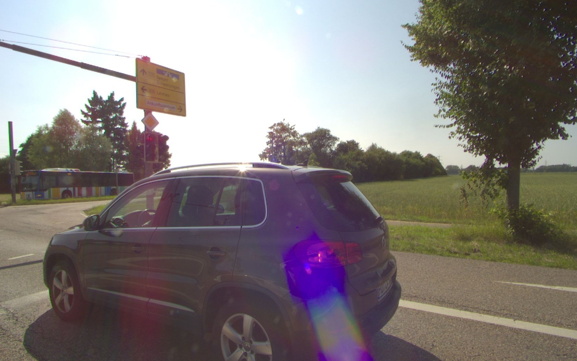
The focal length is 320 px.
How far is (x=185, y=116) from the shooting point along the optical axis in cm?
1536

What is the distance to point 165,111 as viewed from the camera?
14.4m

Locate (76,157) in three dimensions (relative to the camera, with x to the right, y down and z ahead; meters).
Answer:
(-30.65, -3.25, 45.75)

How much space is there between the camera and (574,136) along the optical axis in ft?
27.0

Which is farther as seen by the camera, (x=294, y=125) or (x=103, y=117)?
(x=294, y=125)

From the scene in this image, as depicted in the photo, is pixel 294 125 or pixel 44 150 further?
pixel 294 125

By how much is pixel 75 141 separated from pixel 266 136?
125ft

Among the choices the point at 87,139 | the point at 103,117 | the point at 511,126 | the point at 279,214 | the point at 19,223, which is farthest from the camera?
the point at 103,117

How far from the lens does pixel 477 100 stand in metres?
8.41

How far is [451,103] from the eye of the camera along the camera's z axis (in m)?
9.20

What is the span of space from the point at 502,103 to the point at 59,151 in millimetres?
50014

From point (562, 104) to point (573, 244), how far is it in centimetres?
309

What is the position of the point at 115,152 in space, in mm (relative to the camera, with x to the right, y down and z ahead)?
(-30619, -4705, 56344)

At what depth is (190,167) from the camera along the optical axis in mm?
3040

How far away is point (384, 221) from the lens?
2744mm

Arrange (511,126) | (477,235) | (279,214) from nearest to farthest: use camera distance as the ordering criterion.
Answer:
1. (279,214)
2. (511,126)
3. (477,235)

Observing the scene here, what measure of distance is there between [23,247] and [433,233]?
1085 cm

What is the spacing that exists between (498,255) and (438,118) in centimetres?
392

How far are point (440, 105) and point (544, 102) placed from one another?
2.24m

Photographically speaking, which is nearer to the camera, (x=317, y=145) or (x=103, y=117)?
(x=317, y=145)

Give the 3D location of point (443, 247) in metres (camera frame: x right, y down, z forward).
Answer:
(3.63, 1.51, 7.69)

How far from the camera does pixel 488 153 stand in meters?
8.56

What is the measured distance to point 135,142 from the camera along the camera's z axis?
56.8m
